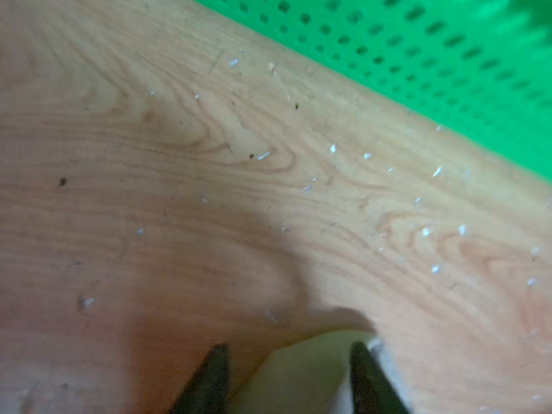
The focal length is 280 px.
how much further forward from fingertips to the green basket at [527, 52]
Report lengths in centimeters.
2.0
Which direction, left or right, aligns the end effector with the green basket at [527, 52]?
right
What is the up/down distance the TCP must travel in the tool frame to align with the green basket at [527, 52] in centimeters? Count down as positive.
-8.7
